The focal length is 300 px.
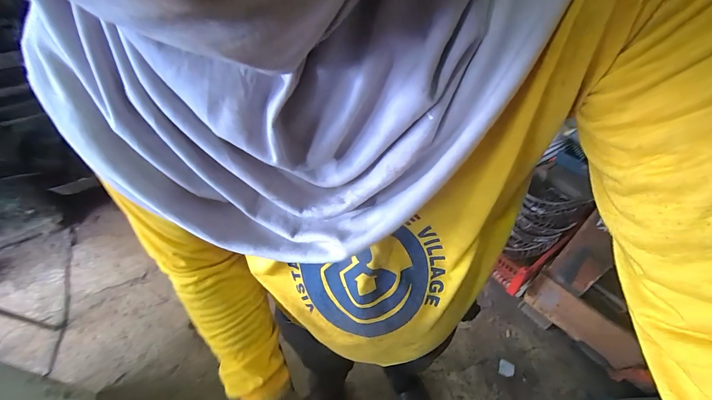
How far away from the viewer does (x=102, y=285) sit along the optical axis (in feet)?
4.608

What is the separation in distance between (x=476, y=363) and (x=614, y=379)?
43.8cm

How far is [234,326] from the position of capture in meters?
0.377

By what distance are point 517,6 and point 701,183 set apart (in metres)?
0.110

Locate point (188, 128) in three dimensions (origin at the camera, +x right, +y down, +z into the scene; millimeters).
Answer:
(-97, -42, 176)

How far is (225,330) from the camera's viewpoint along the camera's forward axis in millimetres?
372

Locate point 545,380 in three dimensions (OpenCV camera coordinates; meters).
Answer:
(0.684, 0.652, 1.094)

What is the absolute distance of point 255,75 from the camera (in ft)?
0.504

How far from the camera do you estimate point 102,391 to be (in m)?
1.073

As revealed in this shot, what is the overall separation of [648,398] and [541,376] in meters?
0.285

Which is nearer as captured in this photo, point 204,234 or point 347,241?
point 347,241

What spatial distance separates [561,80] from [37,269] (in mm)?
2098

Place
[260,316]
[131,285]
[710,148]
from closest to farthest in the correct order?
[710,148]
[260,316]
[131,285]

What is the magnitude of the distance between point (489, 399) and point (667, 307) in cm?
114.6

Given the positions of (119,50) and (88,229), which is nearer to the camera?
(119,50)

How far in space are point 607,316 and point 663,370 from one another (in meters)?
1.105

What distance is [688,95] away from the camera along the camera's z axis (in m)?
0.129

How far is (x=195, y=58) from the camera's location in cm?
14.7

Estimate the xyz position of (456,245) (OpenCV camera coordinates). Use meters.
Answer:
(0.082, 0.037, 0.247)

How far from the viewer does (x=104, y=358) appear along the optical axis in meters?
1.164

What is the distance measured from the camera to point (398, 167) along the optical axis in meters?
0.168

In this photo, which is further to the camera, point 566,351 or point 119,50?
point 566,351

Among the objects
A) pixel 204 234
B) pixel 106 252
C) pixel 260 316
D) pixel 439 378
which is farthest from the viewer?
pixel 106 252
